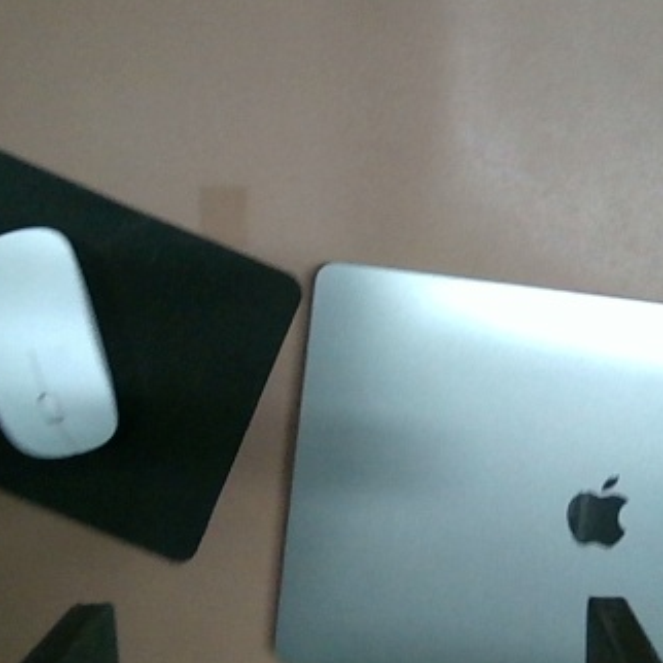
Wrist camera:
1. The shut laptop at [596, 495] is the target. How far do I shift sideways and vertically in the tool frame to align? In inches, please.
4.1in to the right and 1.9in down.
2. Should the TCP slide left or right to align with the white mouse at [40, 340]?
Left.
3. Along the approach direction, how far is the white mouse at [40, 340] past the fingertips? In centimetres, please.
21.3cm.
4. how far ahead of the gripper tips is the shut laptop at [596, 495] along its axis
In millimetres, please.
230mm.
